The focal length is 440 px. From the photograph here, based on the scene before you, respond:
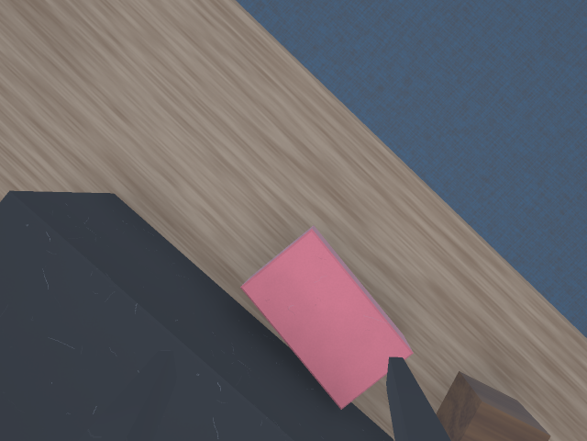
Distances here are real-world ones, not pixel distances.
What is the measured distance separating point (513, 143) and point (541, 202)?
0.146 m

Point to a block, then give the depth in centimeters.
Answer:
(326, 317), 20.9 centimeters

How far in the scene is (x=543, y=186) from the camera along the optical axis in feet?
3.126

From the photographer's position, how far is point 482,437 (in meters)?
0.200

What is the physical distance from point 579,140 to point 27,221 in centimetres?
108.1

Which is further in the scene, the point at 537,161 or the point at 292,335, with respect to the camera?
the point at 537,161

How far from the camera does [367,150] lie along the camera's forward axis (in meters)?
0.233

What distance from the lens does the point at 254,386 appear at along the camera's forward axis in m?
0.175

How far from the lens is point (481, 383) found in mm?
231

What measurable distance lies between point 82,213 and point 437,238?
0.173 metres

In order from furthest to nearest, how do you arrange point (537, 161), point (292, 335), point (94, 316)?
point (537, 161) → point (292, 335) → point (94, 316)

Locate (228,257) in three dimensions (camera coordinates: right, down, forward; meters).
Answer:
(-0.035, 0.020, 0.242)

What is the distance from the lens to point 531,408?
0.233m

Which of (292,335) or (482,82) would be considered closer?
(292,335)

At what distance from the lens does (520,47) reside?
0.942 m

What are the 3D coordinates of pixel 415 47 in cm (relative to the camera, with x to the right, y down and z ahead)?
(27.0, -38.3, 96.0)

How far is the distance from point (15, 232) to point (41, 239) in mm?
10

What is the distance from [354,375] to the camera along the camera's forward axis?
210 millimetres
